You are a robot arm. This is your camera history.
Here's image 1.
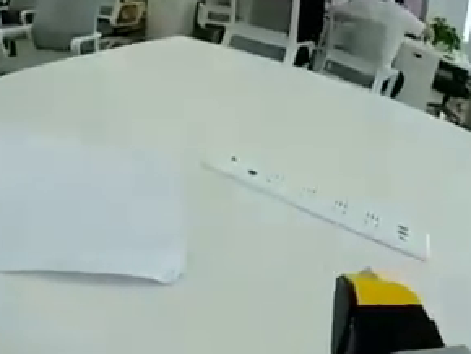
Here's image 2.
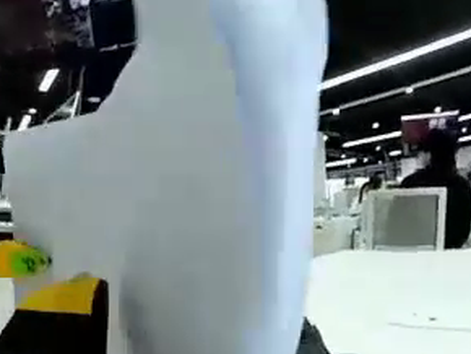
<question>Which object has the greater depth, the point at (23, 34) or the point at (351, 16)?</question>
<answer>The point at (351, 16).</answer>
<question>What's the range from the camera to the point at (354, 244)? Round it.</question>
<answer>Approximately 364 centimetres.</answer>
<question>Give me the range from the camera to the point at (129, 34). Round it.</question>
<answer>Approximately 72 centimetres.</answer>
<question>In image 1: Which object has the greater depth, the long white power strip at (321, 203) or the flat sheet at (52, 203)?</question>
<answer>The long white power strip.</answer>
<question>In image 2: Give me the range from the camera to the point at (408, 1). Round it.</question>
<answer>Approximately 314 centimetres.</answer>
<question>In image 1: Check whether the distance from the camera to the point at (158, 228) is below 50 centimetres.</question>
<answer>Yes.</answer>
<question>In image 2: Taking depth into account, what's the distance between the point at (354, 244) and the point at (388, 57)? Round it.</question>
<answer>Approximately 231 centimetres.</answer>
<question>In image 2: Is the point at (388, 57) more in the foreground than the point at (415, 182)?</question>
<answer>No.</answer>
